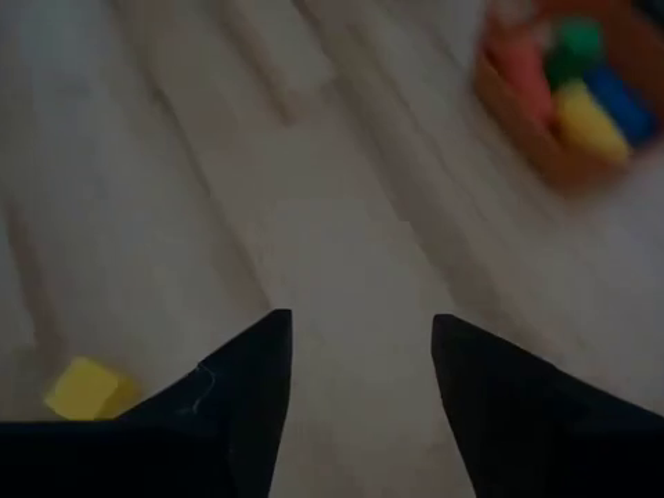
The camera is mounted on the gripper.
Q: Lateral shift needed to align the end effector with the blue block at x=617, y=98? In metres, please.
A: Around 0.20 metres right.
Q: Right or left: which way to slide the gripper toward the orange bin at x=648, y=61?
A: I'd say right.
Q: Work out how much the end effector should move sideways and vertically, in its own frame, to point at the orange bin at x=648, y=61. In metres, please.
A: Aligning the claw with the orange bin at x=648, y=61 in the gripper's own frame takes 0.22 metres right and 0.07 metres up.
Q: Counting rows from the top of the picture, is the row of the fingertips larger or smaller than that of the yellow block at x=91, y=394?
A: The row number is smaller for the fingertips.
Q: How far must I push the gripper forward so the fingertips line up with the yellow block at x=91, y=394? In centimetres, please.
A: Approximately 10 centimetres.
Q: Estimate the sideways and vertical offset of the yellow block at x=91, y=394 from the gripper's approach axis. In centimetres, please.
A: Move the gripper 13 centimetres left and 10 centimetres down.
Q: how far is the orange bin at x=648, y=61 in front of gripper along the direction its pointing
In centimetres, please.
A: Around 25 centimetres forward.
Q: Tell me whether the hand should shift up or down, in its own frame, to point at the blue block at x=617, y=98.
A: In the gripper's frame, the vertical direction toward the blue block at x=617, y=98 is up.
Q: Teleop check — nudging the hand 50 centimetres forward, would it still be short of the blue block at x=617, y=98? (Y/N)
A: N
